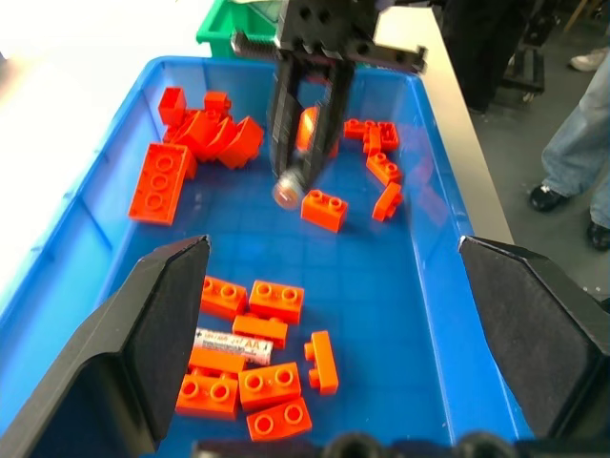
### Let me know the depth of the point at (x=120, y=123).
approximately 246 mm

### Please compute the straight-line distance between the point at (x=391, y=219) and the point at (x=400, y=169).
approximately 51 mm

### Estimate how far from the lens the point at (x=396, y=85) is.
approximately 317 mm

